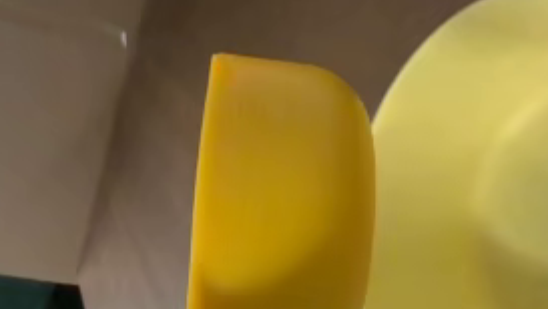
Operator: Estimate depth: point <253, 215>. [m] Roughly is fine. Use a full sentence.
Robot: From the lens, point <253, 215> is about 0.10 m away.
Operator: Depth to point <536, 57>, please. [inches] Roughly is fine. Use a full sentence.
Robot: The range from the camera to point <536, 57> is 8 in.
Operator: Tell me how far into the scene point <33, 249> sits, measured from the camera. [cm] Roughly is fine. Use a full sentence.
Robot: Seen from the camera, point <33, 249> lies at a depth of 101 cm.
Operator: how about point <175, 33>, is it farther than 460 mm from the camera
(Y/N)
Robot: Y
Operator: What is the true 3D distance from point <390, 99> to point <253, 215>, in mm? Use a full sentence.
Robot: The distance of point <390, 99> from point <253, 215> is about 140 mm.
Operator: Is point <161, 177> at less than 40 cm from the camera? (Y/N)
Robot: N
